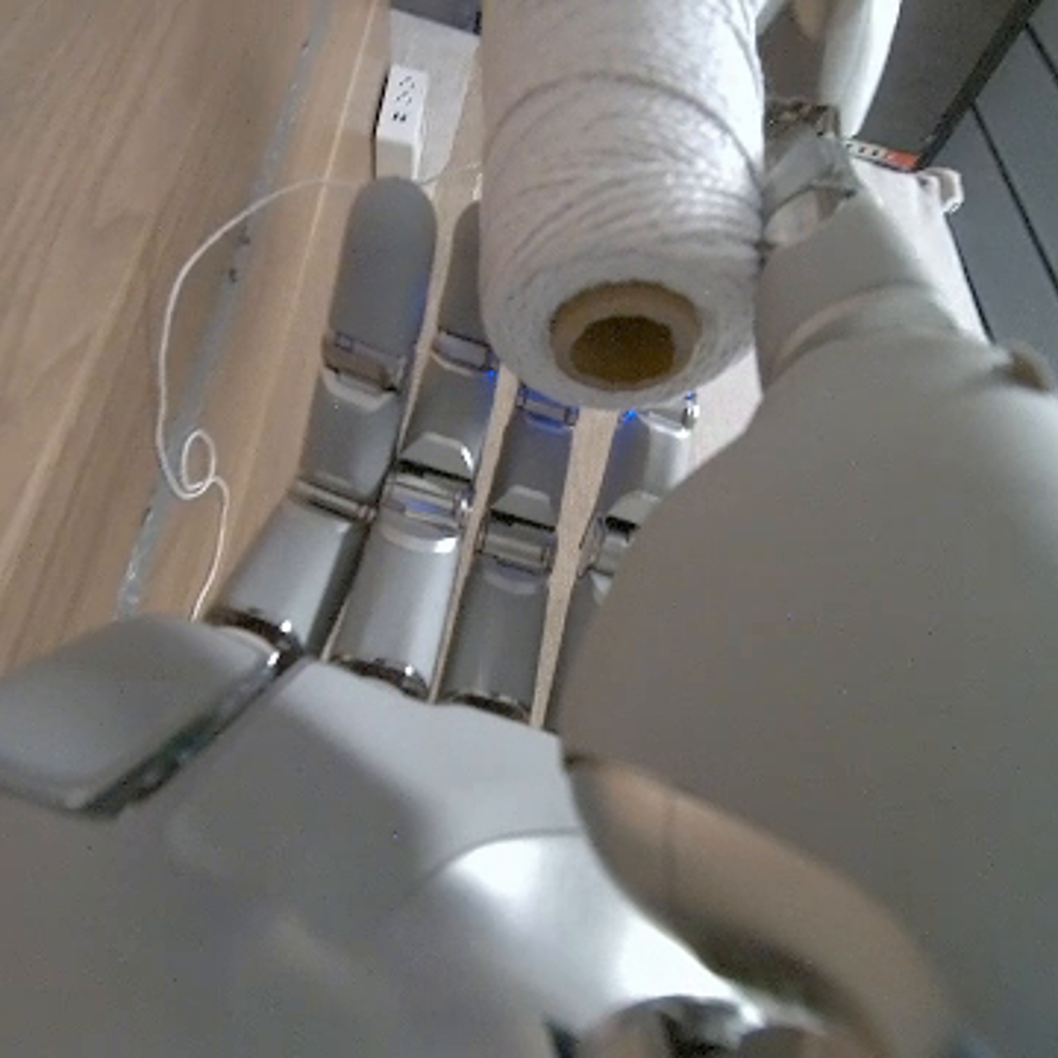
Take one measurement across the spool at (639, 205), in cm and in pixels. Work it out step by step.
Real size ≈ 4.3 cm
Edges: (480, 205), (762, 205)
Apparent size = 762 - 480 = 282 px
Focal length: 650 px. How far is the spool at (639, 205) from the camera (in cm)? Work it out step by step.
Distance from the camera = focal length × real size / apparent size = 650 × 4.3 / 282 = 9.9 cm
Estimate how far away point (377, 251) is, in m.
0.107
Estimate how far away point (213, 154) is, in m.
0.323
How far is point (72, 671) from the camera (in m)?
0.063
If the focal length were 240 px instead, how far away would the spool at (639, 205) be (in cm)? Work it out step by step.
Distance from the camera = focal length × real size / apparent size = 240 × 4.3 / 282 = 3.7 cm
